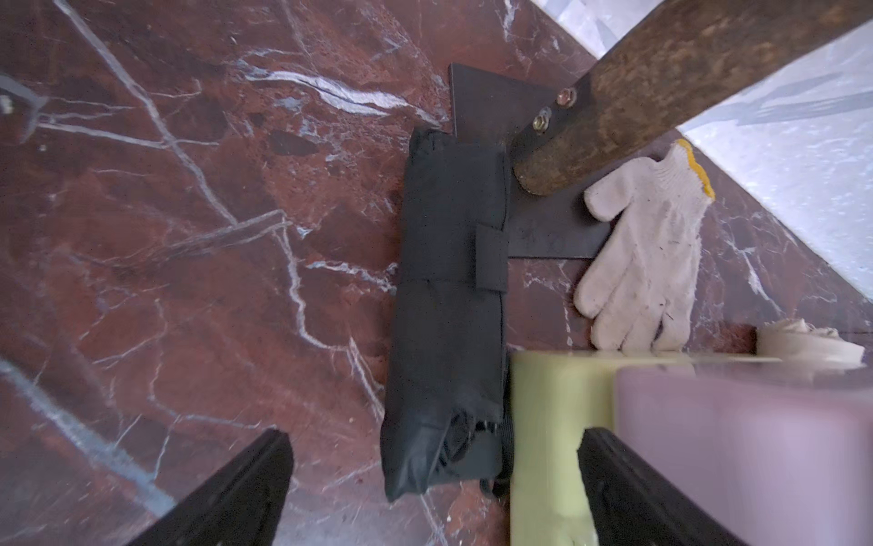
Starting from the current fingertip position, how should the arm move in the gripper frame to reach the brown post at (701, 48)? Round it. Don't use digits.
Eleven centimetres to the right; eleven centimetres up; nine centimetres forward.
